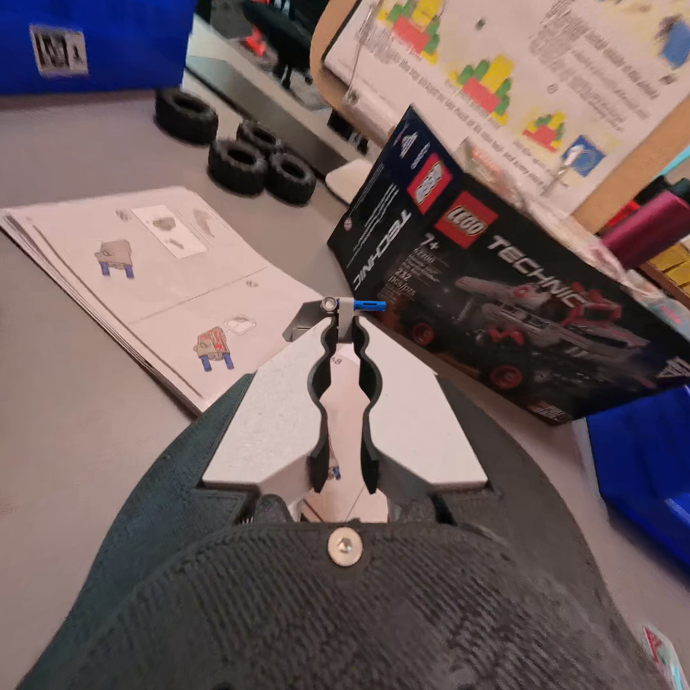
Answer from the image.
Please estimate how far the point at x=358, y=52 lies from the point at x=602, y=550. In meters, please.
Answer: That's roughly 0.516 meters.
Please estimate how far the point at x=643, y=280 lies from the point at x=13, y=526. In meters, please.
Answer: That's roughly 0.422 meters.
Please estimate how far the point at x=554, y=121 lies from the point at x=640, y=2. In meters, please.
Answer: That's roughly 0.094 meters.
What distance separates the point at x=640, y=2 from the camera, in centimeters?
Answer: Somewhere near 23.8 centimeters.
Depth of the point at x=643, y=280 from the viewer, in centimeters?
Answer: 24.3 centimeters from the camera.
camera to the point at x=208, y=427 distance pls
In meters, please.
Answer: 0.076 meters from the camera.
